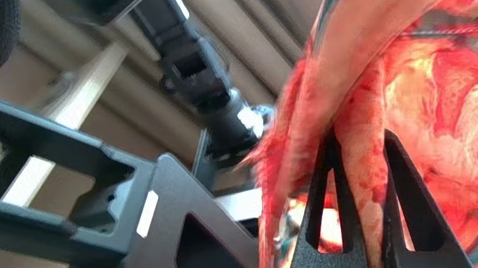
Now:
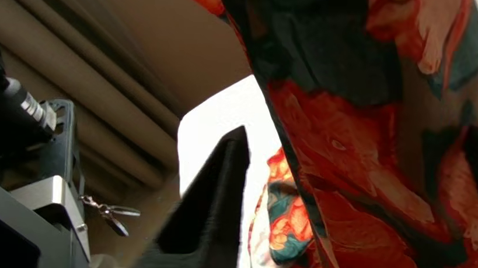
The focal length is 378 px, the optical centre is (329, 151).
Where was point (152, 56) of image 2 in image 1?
[306, 8]
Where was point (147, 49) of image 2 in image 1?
out of view
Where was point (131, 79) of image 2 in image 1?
[283, 31]
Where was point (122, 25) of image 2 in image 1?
out of view
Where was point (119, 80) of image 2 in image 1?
[271, 32]
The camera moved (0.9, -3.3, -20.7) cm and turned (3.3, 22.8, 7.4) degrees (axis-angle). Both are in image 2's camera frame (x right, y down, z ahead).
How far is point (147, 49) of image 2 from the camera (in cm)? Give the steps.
In image 1: out of view, so can't triangulate
Depth by eye ≈ 146.0 cm
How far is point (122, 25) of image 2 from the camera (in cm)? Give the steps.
In image 1: out of view, so can't triangulate
Depth by eye ≈ 136.3 cm
